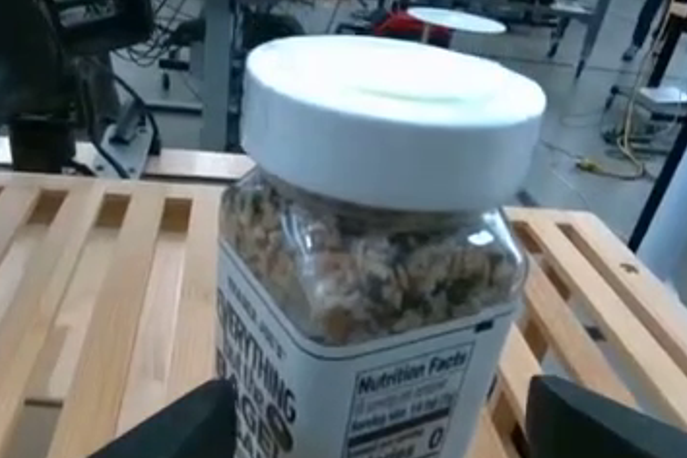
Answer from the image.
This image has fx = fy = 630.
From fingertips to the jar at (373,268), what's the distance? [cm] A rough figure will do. about 3 cm
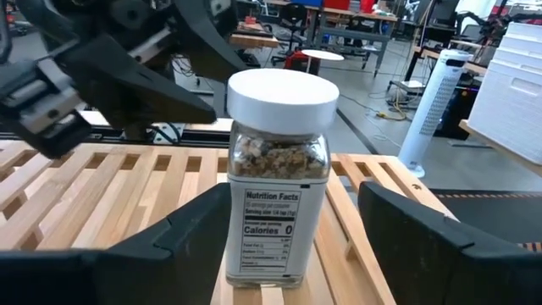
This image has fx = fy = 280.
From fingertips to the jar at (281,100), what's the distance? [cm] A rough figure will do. about 4 cm
